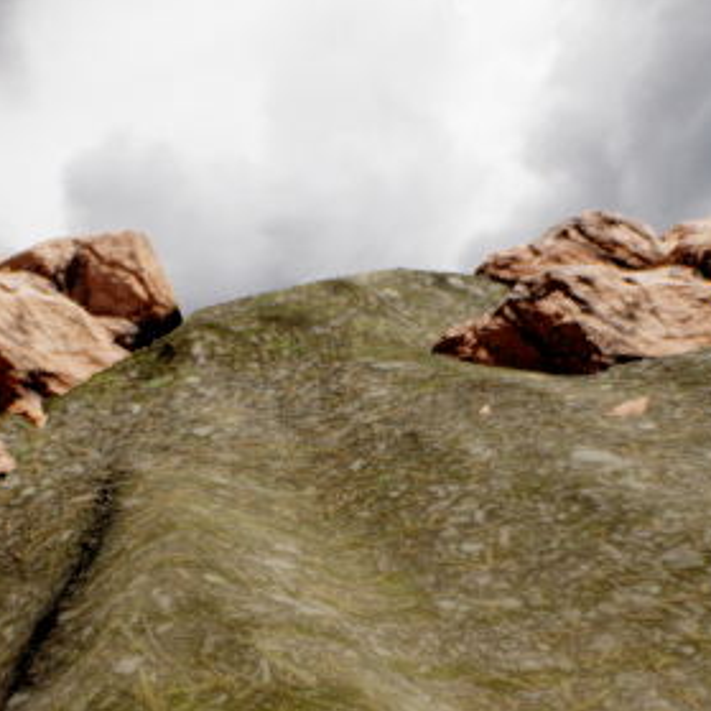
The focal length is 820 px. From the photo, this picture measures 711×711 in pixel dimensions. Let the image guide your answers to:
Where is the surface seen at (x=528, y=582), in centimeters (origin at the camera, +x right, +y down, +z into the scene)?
(571, 756, 2605)

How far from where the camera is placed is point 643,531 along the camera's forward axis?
27.1 m

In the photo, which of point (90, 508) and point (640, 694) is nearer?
point (640, 694)

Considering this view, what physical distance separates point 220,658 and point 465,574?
33.7 ft

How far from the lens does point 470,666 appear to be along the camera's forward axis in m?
21.8

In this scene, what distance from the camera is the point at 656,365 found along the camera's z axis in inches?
1723

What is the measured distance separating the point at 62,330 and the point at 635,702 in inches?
1989

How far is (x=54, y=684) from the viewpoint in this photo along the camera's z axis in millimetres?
20565

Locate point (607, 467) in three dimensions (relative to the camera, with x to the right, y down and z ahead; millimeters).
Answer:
(9908, 4623, 32138)

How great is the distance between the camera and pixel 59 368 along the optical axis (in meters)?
57.7

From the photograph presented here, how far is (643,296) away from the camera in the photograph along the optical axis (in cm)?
4970

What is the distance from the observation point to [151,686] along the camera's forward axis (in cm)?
1903

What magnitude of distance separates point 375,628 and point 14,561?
2124cm

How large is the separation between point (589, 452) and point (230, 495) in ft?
49.4

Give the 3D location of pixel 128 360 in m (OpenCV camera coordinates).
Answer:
(-16.35, 0.83, 59.43)

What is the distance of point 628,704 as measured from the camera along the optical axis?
19.7m

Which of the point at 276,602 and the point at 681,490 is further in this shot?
the point at 681,490

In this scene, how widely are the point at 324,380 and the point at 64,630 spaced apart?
1155 inches

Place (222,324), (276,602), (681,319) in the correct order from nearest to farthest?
(276,602)
(681,319)
(222,324)

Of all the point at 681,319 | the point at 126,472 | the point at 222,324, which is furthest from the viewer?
the point at 222,324

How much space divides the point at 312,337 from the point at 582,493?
102ft

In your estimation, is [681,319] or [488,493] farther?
[681,319]

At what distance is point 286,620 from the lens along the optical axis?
2213 centimetres
